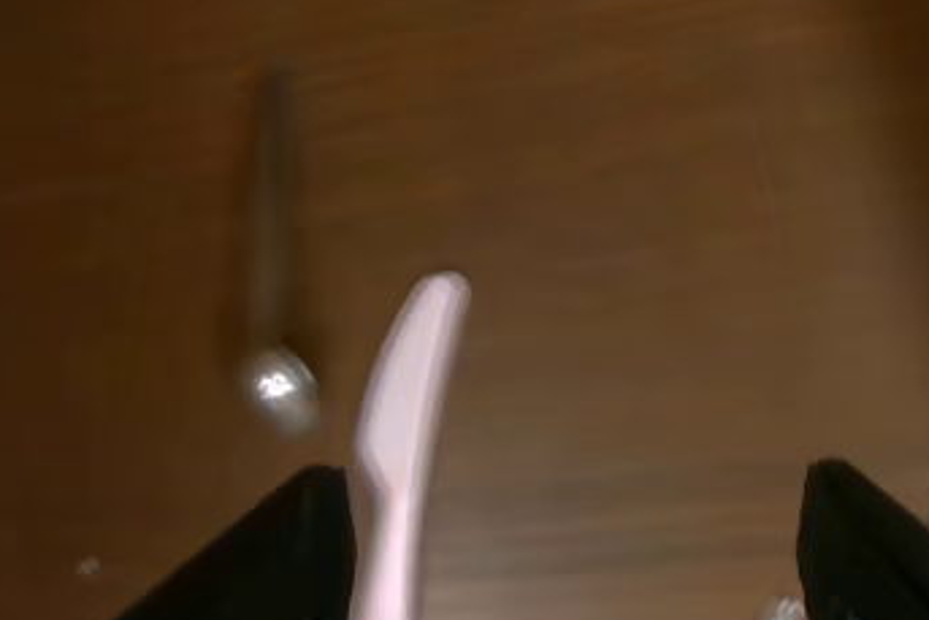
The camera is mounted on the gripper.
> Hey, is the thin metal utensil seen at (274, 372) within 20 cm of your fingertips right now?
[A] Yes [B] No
B
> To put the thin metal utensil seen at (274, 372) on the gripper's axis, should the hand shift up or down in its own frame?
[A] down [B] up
A
